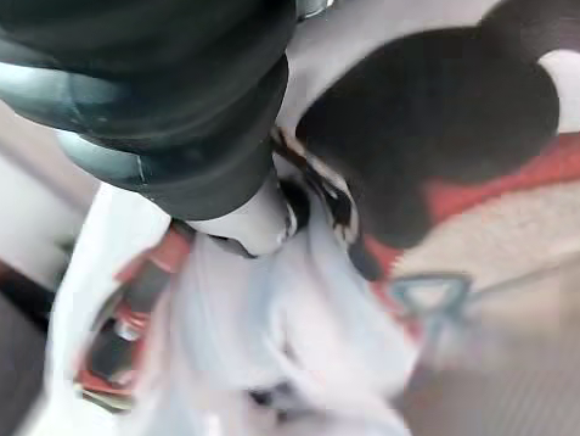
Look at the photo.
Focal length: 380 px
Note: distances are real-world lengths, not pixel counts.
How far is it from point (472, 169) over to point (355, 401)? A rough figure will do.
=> 3 in
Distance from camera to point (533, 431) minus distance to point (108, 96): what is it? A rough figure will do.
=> 4 in
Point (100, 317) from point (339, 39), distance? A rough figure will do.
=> 4 in
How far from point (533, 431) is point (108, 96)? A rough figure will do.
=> 7 in
